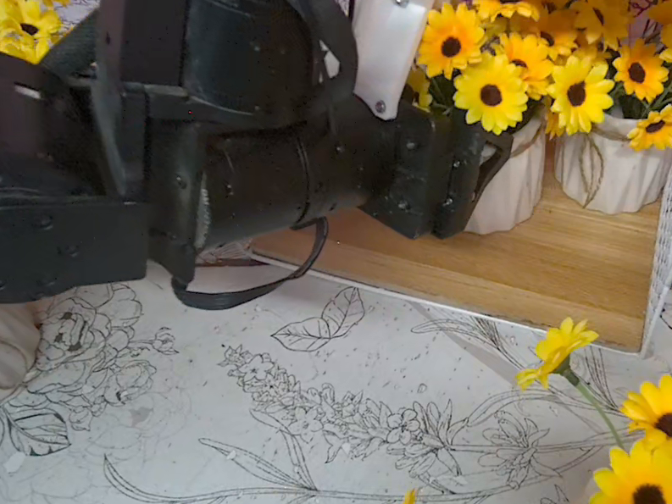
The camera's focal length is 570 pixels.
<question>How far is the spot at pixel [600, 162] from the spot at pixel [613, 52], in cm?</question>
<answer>7.2 cm</answer>
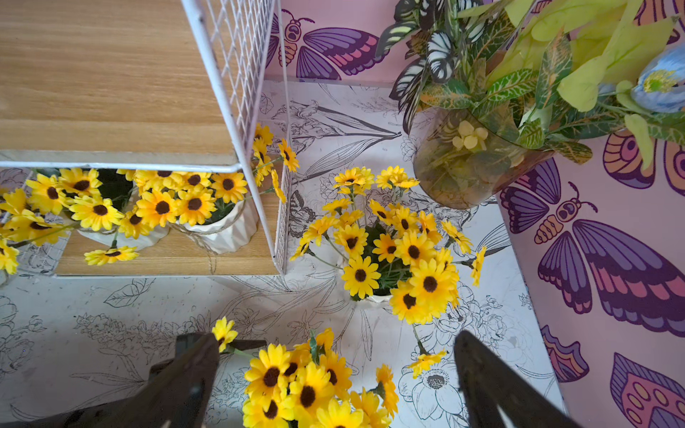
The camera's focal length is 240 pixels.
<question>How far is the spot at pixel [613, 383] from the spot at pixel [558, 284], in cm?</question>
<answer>11.7 cm</answer>
